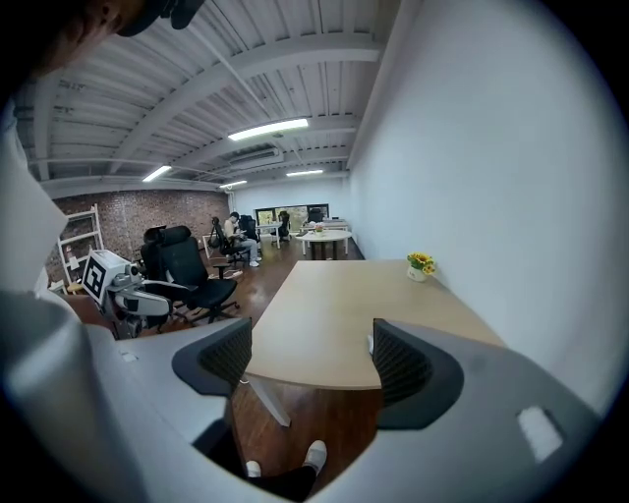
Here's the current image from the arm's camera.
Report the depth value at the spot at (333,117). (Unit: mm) 2596 millimetres
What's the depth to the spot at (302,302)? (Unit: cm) 74.2 centimetres
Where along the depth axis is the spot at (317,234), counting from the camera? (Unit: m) 2.536 metres
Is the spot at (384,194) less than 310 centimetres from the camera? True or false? true
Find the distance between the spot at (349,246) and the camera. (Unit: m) 4.948 metres
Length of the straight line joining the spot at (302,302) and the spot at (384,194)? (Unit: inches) 71.2 inches
